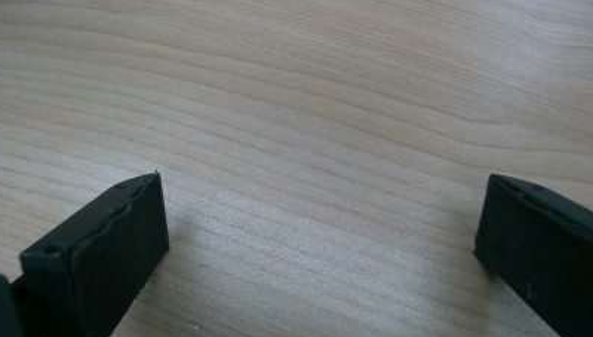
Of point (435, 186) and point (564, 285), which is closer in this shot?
point (564, 285)

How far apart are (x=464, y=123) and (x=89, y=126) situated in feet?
0.441

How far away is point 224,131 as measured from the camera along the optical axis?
0.371 feet

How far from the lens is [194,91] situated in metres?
0.121

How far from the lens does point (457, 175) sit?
106 millimetres

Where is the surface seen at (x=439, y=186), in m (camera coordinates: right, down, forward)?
(0.046, 0.006, 0.104)

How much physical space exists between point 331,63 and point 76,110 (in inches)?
3.86

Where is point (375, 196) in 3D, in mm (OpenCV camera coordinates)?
(25, 9, 103)

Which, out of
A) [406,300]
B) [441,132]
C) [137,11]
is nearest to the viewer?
[406,300]

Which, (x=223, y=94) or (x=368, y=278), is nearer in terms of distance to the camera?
(x=368, y=278)

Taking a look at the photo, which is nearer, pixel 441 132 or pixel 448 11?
pixel 441 132

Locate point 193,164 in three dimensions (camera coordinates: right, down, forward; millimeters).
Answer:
(-35, -1, 107)

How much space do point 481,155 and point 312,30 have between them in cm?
8.2

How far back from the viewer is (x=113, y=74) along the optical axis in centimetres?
12.4

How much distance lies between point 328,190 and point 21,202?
0.098m

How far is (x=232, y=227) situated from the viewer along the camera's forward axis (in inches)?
3.86

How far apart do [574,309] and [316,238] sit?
5.9 centimetres

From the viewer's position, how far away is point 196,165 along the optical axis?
107mm

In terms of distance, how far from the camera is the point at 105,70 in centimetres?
12.5

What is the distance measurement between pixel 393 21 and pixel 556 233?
4.20 inches

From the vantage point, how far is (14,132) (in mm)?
112

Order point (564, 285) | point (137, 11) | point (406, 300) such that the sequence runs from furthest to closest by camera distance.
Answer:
1. point (137, 11)
2. point (406, 300)
3. point (564, 285)

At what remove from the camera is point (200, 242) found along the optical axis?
96mm
